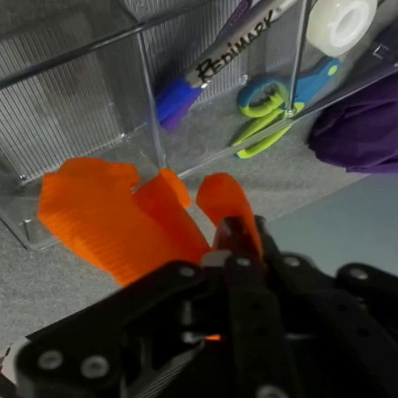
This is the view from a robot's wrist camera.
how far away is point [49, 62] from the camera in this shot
That's 185 millimetres.
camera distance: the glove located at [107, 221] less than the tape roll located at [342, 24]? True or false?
true
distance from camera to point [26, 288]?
It's 392 millimetres away.
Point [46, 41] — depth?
Depth: 234 millimetres.
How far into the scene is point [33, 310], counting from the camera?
425 millimetres from the camera.
